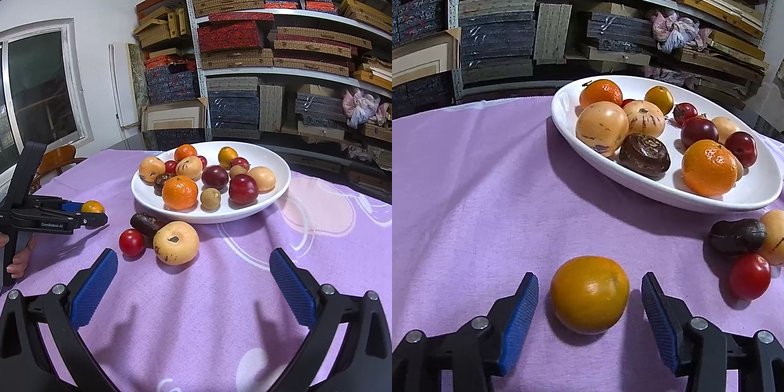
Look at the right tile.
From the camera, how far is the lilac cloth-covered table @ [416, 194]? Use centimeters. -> 16.1 centimeters
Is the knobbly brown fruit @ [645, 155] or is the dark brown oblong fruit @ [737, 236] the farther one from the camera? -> the knobbly brown fruit
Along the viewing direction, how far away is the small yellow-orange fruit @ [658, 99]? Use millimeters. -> 254 millimeters
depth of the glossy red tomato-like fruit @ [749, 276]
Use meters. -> 0.120 meters
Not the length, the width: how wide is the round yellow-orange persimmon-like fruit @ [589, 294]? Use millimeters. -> 37 millimeters
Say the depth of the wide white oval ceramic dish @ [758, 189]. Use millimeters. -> 191 millimeters
